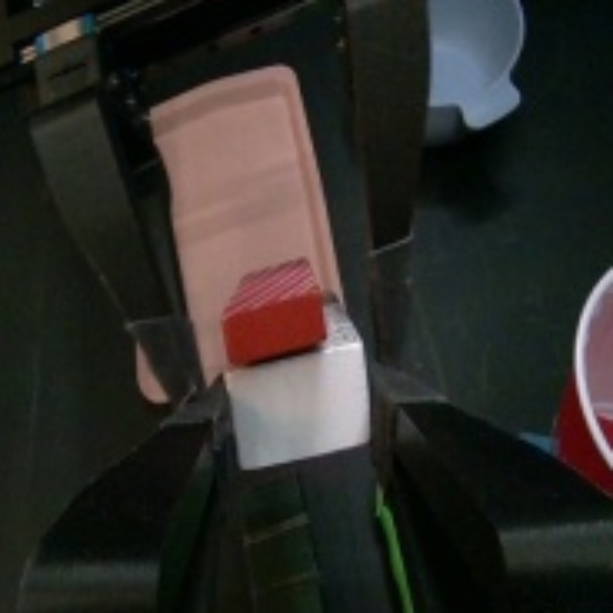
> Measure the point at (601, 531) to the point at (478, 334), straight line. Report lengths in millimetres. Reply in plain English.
From the point at (601, 531) to the point at (478, 334) it is 292 millimeters.
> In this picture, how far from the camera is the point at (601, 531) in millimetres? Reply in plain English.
From the lens, the point at (601, 531) is about 74 millimeters away.
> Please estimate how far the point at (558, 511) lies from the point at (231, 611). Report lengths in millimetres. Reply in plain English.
The distance of the point at (558, 511) from the point at (231, 611) is about 266 millimeters.
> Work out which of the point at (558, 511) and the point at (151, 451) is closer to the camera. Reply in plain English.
The point at (558, 511) and the point at (151, 451) differ in depth, and the closer of them is the point at (558, 511).
